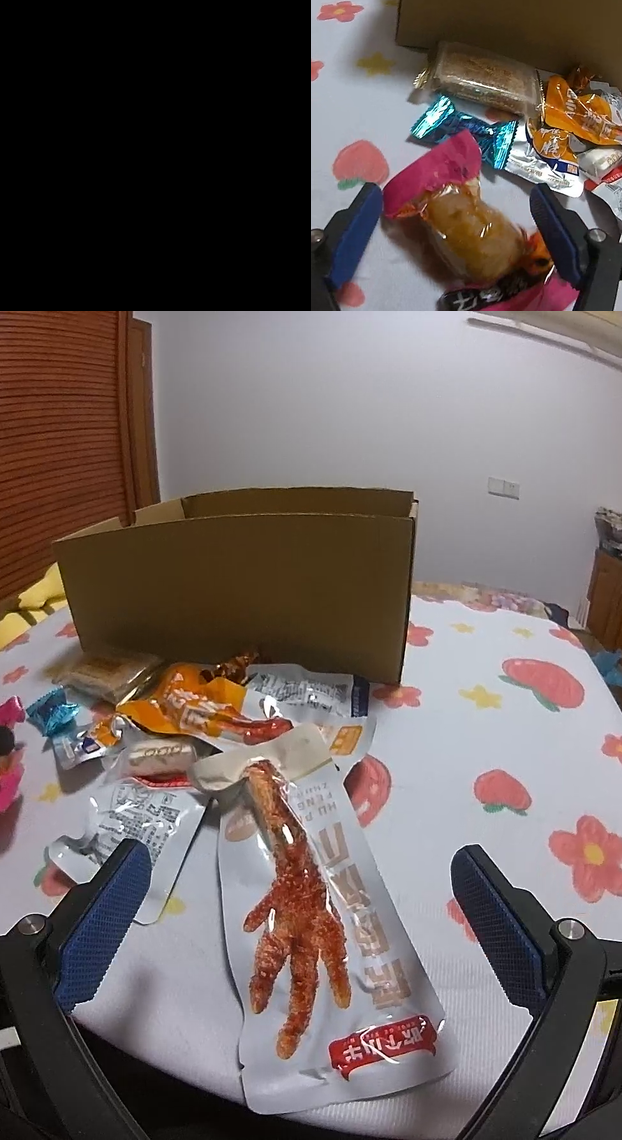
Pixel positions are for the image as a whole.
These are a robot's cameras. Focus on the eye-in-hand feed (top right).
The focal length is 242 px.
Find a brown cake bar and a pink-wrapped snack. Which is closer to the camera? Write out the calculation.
Brown cake bar: at (483, 78), depth: about 18.4 cm
Pink-wrapped snack: at (471, 231), depth: about 9.3 cm
Depths: 9.3 < 18.4
Answer: pink-wrapped snack
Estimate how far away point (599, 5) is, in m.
0.179
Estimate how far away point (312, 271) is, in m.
0.051
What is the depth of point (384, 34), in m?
0.225
